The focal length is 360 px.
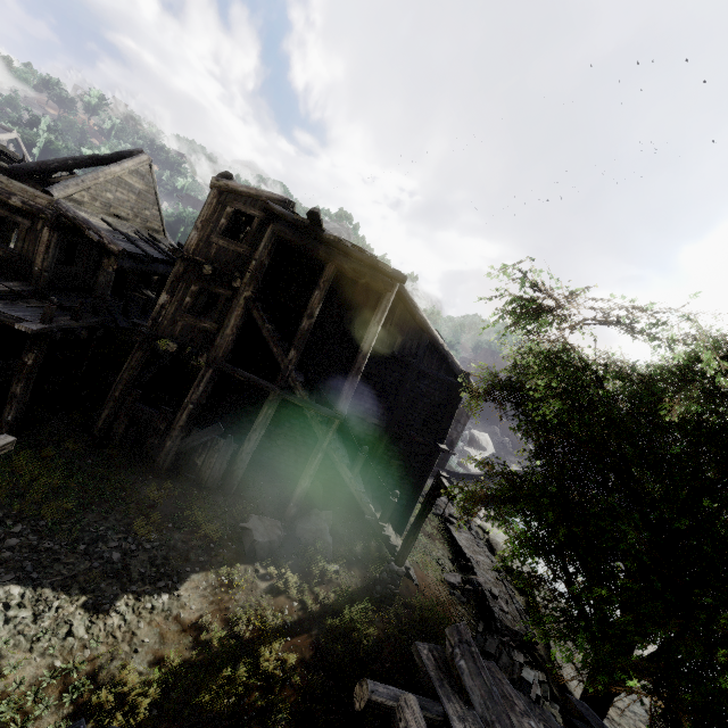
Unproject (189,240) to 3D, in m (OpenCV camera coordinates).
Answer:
(-5.70, -4.03, 11.89)

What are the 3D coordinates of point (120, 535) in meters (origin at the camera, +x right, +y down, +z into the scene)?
(-6.63, 4.65, 9.89)

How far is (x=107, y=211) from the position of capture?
49.4 feet

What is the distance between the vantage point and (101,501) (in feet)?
34.2

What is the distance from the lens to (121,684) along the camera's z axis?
728 cm

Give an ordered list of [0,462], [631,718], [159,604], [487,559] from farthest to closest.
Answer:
1. [487,559]
2. [631,718]
3. [0,462]
4. [159,604]

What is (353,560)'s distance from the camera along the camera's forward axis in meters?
13.4

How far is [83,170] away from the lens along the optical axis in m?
45.4

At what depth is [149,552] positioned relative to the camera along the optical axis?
9.88 metres

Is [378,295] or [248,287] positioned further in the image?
[378,295]

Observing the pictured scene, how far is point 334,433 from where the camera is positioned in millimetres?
13758

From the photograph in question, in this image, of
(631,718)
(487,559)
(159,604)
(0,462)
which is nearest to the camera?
(159,604)

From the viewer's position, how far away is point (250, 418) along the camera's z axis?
14.9m

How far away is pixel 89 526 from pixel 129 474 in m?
2.14

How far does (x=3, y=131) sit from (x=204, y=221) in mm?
39654

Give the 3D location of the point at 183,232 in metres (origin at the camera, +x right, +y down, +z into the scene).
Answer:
(-23.42, -17.07, 47.28)

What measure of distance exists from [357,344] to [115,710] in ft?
39.4

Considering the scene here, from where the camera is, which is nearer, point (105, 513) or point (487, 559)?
point (105, 513)

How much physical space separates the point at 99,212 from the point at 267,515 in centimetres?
1370

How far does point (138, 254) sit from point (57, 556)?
34.4ft

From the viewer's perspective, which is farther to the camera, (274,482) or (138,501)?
(274,482)

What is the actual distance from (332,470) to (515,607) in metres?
10.2

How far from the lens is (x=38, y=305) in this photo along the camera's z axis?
1182cm
